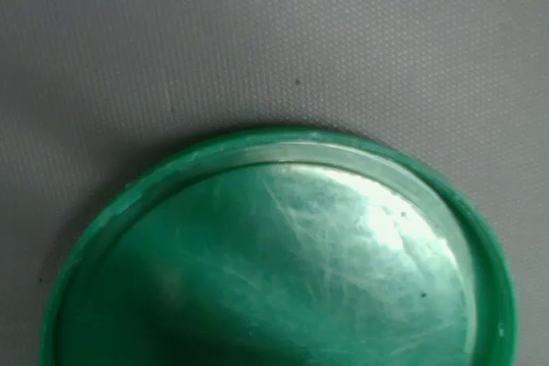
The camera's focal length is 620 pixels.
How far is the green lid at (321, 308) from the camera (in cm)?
13.8
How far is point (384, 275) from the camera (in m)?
0.14
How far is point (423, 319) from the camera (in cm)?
14.3
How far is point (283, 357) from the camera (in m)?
0.14
